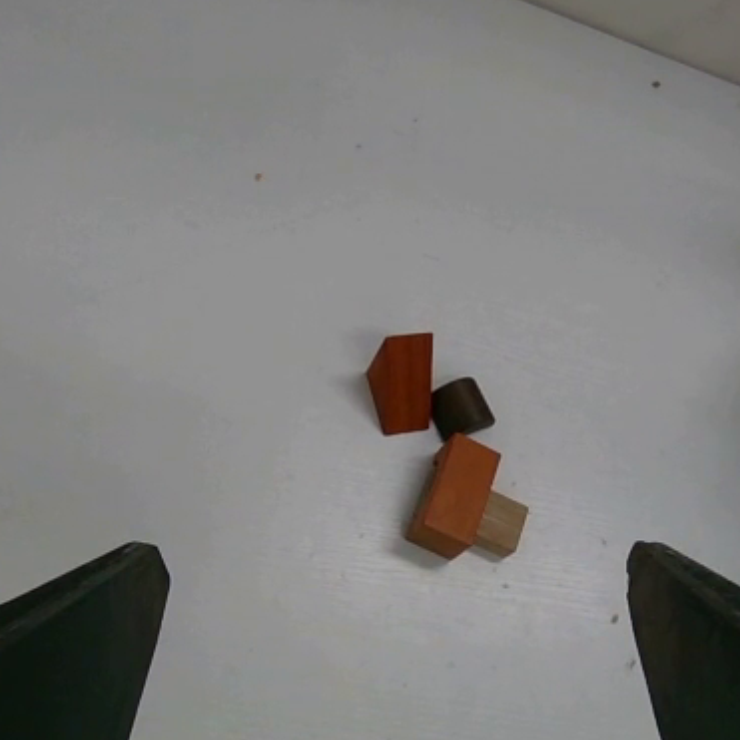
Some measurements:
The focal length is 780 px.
fingertips—the small dark brown wooden block near (401, 370) distance in centimeters? A rough figure will do. Don't use digits. -> twenty-nine centimetres
